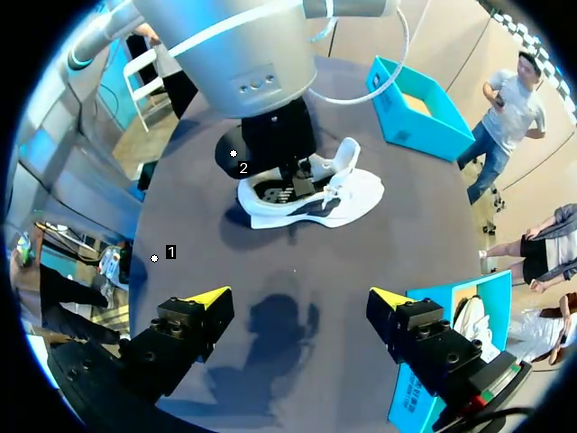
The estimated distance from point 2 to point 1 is 327 mm.
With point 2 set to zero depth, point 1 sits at 136 mm.
